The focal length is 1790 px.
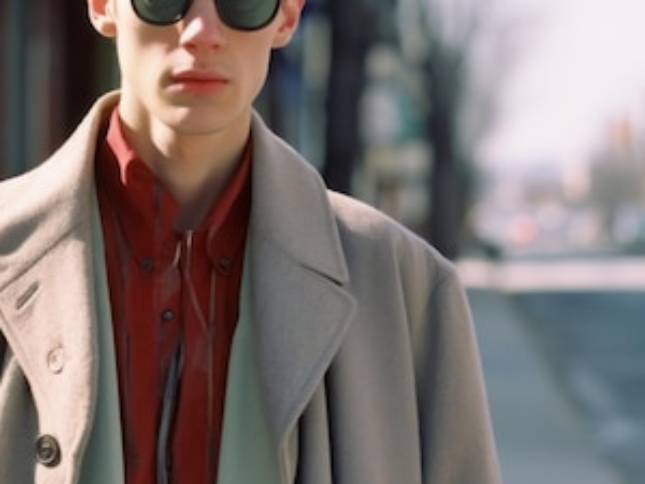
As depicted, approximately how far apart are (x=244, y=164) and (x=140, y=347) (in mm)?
296

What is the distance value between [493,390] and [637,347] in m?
6.45

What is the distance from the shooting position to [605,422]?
48.8 feet

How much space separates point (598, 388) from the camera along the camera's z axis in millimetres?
17732

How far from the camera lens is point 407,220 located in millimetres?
53824

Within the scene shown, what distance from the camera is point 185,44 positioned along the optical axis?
2.24 meters

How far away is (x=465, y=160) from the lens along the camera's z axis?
59.5m

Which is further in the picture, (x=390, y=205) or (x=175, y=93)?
(x=390, y=205)

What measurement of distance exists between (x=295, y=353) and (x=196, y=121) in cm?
32

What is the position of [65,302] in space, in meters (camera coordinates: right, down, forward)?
(-0.33, 0.08, 2.28)

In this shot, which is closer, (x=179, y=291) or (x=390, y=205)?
(x=179, y=291)

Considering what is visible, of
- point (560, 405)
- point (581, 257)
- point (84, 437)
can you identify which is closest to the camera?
point (84, 437)

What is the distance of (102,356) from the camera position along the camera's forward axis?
89.3 inches

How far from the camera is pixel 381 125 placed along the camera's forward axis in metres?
45.2

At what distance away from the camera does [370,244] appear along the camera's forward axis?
2457 mm

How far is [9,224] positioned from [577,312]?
93.2 ft

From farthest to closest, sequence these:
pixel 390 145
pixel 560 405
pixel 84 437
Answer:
pixel 390 145 > pixel 560 405 > pixel 84 437

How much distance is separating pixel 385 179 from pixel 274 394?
180ft

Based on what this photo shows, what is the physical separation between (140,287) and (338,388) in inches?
11.6

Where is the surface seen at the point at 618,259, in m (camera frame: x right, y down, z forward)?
(10.71, 0.62, 65.15)

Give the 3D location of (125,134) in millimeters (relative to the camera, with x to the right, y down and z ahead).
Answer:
(-263, -143, 2377)

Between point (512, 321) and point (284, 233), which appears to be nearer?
point (284, 233)

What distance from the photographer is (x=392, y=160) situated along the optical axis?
5810 cm
